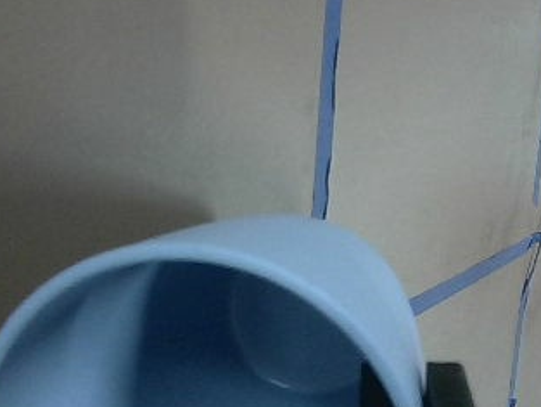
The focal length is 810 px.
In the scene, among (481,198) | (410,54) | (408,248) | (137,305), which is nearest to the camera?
(137,305)

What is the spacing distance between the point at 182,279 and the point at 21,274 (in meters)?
0.046

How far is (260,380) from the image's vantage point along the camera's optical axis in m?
0.231

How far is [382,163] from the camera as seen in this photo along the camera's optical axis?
0.302 meters

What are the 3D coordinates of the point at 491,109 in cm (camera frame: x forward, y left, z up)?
(38.6, -10.8, 4.6)

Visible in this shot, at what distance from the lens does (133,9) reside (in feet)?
0.629

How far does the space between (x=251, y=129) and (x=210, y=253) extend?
0.099 meters

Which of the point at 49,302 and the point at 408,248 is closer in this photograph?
the point at 49,302

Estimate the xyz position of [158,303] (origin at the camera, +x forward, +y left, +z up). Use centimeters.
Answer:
(20.7, 2.8, -2.5)

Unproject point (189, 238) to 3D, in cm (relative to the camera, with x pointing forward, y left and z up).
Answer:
(15.0, 1.5, -0.6)

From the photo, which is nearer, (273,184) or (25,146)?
(25,146)

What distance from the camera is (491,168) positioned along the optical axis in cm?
40.0

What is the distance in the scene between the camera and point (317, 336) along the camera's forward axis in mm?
229

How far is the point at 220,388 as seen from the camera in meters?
0.222

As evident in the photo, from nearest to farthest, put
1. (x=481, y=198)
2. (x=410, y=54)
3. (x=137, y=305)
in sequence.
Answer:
(x=137, y=305) < (x=410, y=54) < (x=481, y=198)

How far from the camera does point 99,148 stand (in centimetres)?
19.1

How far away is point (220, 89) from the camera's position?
8.68 inches

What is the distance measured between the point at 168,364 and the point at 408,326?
0.215 feet

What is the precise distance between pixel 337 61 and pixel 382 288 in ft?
0.348

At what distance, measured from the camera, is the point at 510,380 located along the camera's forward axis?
19.26 inches

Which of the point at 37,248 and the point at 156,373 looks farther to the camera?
the point at 156,373

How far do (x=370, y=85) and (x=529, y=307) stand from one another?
27.0 cm

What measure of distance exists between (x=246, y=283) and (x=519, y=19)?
0.239 m
